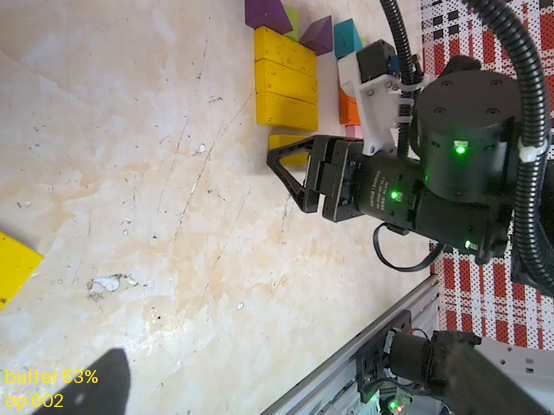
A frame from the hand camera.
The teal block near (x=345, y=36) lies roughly 421 mm from the fingertips.
